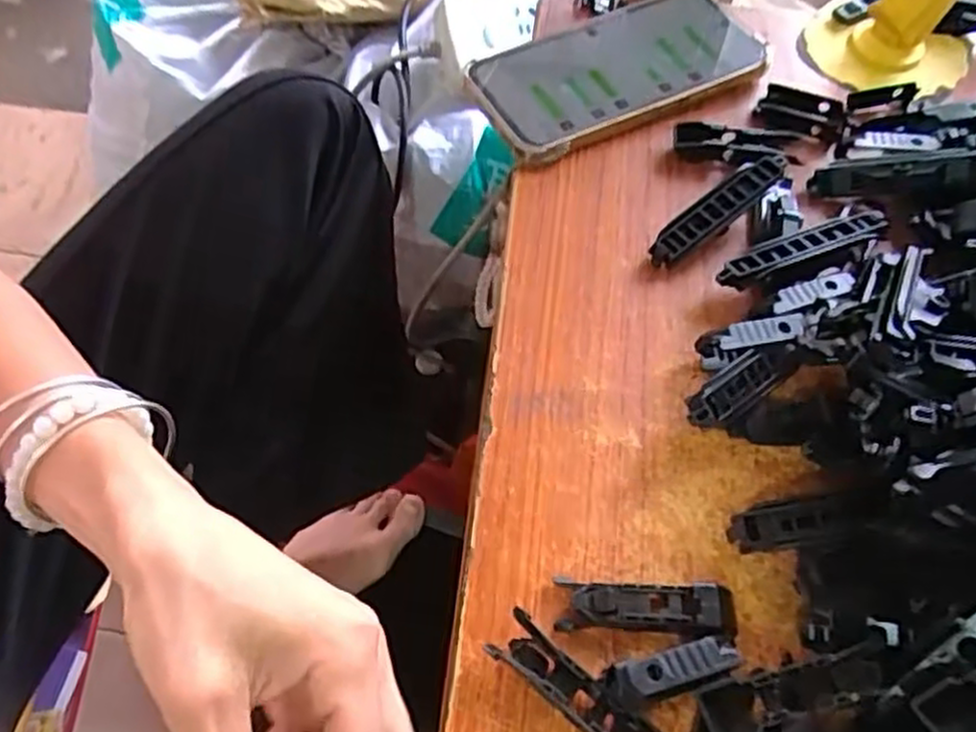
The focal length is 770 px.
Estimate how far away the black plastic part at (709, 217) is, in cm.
38.1
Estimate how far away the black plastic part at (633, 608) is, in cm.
29.0
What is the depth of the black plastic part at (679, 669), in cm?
27.3
